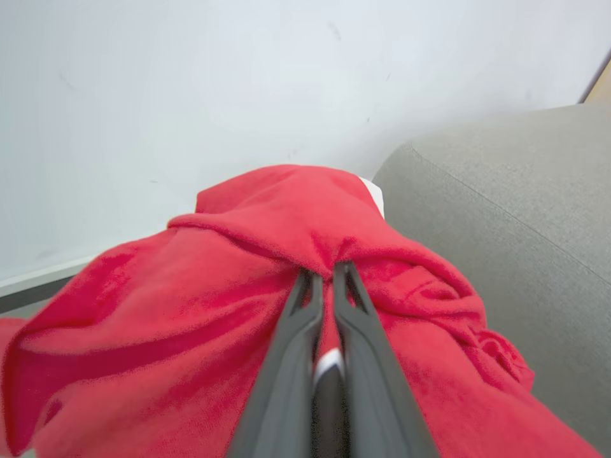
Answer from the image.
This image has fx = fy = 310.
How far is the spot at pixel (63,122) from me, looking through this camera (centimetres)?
Roughly 44.6 centimetres from the viewpoint.
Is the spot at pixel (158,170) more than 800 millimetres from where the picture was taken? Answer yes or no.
no
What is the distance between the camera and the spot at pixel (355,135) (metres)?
0.753 metres from the camera.
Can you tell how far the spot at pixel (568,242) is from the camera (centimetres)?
Around 34.6 centimetres.
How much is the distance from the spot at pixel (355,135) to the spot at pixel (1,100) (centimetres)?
Looks like 62.2 centimetres.
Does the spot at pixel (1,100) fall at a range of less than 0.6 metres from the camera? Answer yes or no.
yes
